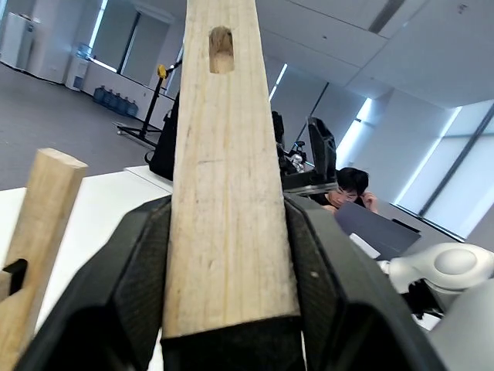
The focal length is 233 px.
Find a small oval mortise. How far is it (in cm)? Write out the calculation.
Location: (221, 50)
Opposite edges: (208, 50), (232, 49)
Size in the image = √((232 - 208)² + (50 - 49)²) = 24 px
Physical size ≈ 1.2 cm
Depth = focal length · physical size / size in the image = 233 · 1.2 / 24 = 11.6 cm
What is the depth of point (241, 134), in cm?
9.4
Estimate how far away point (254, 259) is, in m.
0.074
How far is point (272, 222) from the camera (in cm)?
7.9
